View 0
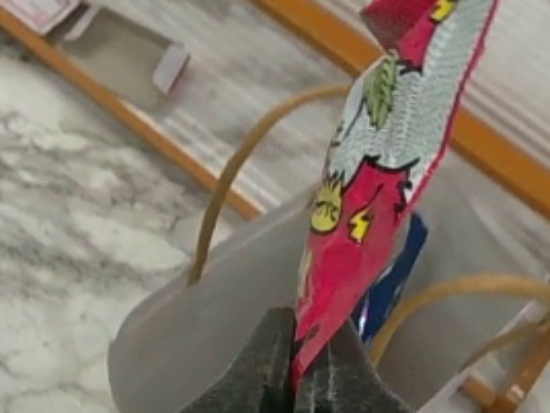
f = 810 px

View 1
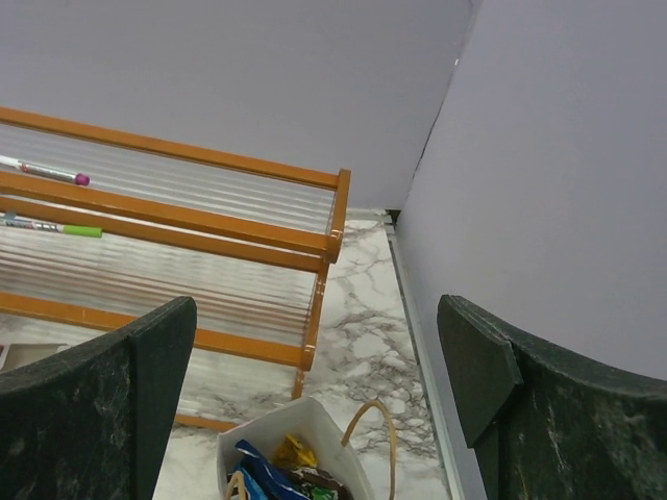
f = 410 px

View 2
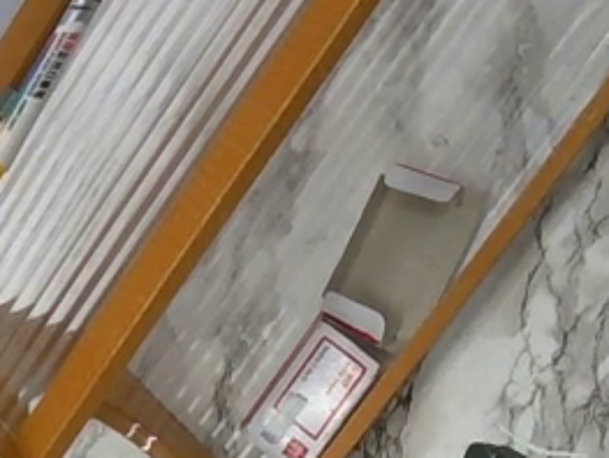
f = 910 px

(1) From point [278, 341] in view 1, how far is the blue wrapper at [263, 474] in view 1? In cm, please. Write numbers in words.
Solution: Twenty-seven centimetres.
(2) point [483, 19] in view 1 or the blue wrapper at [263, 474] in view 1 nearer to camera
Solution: The blue wrapper at [263, 474] in view 1.
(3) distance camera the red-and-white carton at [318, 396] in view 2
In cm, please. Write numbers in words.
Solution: Forty-two centimetres.
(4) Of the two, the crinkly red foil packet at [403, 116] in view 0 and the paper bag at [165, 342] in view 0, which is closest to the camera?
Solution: The crinkly red foil packet.
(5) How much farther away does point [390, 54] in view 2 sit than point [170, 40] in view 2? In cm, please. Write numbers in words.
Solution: Thirteen centimetres.
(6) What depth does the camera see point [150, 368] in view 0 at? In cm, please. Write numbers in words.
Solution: Twenty-six centimetres.
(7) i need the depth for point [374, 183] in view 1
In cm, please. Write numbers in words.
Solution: Eighty centimetres.
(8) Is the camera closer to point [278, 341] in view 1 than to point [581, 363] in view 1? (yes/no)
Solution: No.
